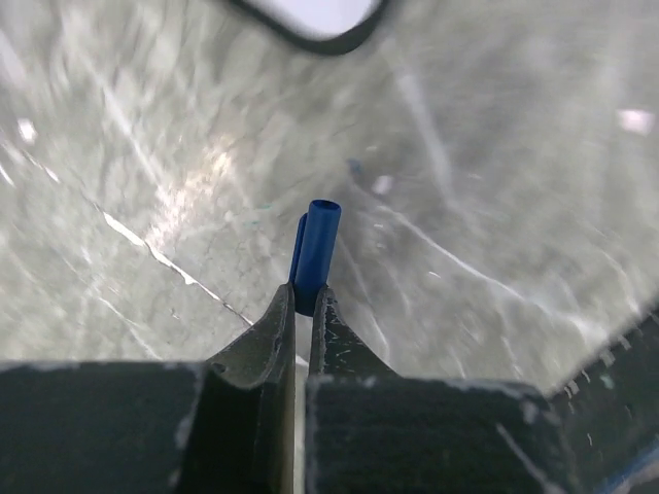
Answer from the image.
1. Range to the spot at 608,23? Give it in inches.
6.0 in.
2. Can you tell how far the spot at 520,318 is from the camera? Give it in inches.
7.3 in.
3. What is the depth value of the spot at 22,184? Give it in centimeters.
16.3 cm.
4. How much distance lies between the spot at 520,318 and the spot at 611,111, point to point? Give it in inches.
3.7 in.
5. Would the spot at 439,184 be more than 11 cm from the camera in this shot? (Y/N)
Y.
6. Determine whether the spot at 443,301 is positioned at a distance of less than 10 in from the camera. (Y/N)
Y.
